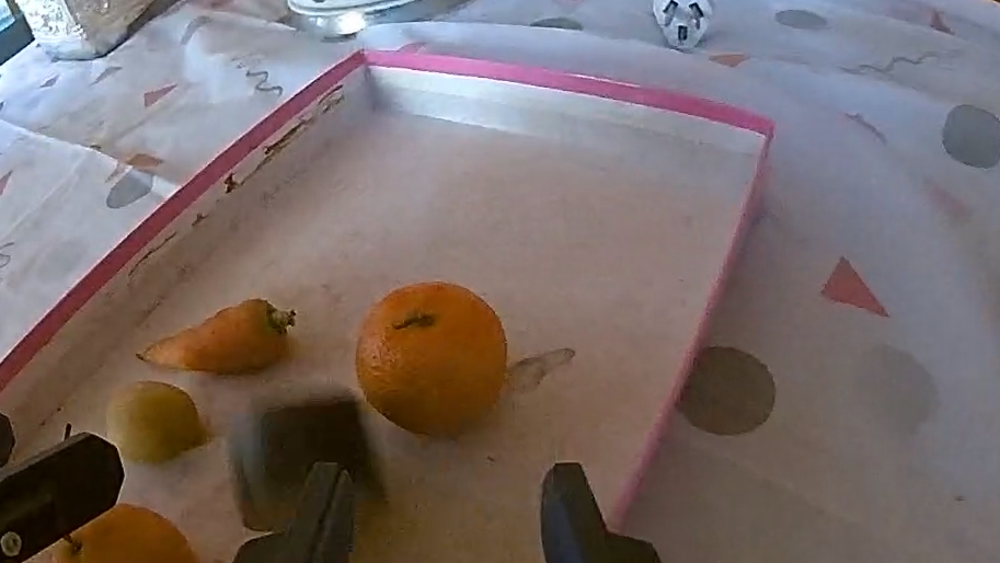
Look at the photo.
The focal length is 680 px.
Measured across, the small orange fruit located at <433, 349> comes to four centimetres.
The distance between the lens and the tray is twenty-three centimetres.
